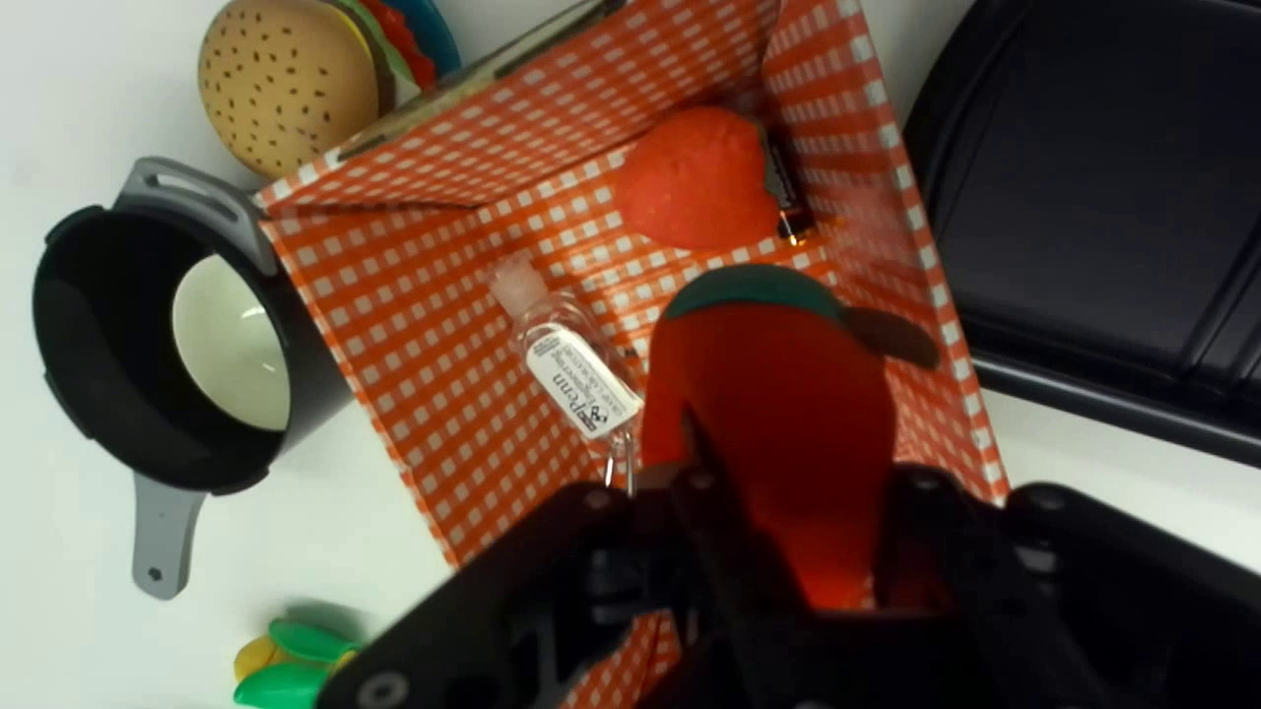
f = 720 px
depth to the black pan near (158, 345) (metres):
0.328
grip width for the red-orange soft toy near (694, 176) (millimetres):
50
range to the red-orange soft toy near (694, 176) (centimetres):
22.9
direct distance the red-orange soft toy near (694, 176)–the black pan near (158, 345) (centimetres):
26.0
